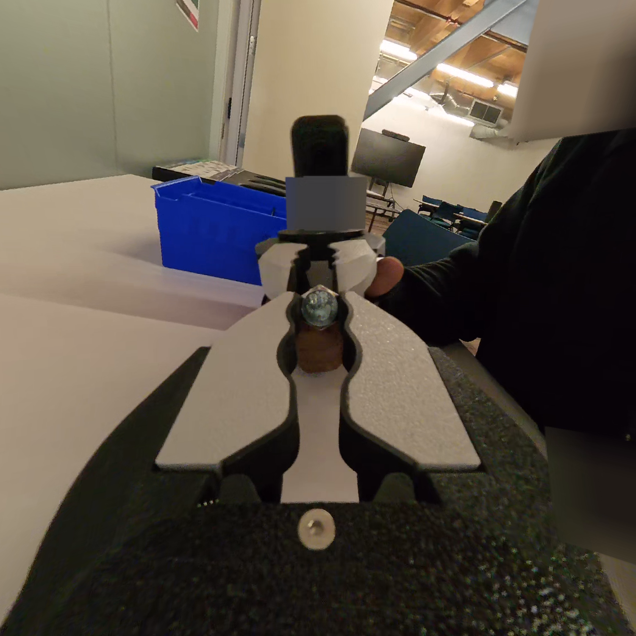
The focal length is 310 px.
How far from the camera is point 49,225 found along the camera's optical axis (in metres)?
0.442

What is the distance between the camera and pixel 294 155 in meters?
0.241

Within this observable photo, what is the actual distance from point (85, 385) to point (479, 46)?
6.192m

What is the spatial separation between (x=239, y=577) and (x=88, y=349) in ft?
0.862

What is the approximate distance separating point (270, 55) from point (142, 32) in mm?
1856

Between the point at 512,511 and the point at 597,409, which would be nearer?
the point at 512,511

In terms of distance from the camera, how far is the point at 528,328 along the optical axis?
0.318m

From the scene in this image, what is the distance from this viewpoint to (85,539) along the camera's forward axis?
0.168 ft

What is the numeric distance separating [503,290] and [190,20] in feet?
5.209

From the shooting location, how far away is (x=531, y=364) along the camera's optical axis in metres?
0.315

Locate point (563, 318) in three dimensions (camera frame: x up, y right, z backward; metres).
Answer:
(-0.001, 0.227, -0.280)

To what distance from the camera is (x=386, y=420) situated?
73mm

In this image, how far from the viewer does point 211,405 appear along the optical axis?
0.248 feet

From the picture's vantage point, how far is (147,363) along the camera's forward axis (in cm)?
24.5

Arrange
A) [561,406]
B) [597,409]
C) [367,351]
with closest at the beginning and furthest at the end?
[367,351] < [597,409] < [561,406]

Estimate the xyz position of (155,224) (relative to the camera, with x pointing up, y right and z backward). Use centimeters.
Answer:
(17.1, -30.0, -56.9)

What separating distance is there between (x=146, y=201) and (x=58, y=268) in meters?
0.430

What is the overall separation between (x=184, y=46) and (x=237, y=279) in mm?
1333

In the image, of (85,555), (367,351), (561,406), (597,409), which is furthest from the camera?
(561,406)

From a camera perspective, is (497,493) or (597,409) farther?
(597,409)

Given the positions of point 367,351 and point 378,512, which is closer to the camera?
point 378,512

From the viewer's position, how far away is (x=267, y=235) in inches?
15.56

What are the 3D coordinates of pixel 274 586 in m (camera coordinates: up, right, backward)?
(-0.039, -0.006, -0.043)
